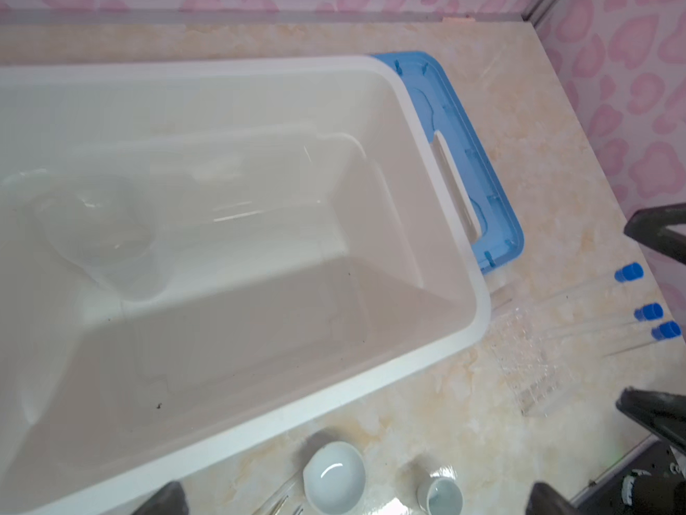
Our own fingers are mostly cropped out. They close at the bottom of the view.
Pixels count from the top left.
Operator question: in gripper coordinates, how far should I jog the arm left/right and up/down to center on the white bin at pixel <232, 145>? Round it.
Left: 10 centimetres; up: 6 centimetres
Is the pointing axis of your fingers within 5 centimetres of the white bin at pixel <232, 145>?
No
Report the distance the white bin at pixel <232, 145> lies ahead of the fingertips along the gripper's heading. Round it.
Around 27 centimetres
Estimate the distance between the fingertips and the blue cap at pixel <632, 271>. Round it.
Around 38 centimetres
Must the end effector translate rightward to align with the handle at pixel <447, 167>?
Yes
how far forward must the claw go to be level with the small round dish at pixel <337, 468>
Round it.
Around 20 centimetres
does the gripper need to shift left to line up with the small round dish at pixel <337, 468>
Yes
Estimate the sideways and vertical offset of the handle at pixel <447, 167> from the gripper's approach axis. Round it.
Right: 8 centimetres; up: 5 centimetres
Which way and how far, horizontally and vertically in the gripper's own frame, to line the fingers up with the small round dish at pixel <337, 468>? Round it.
Left: 1 centimetre, down: 23 centimetres
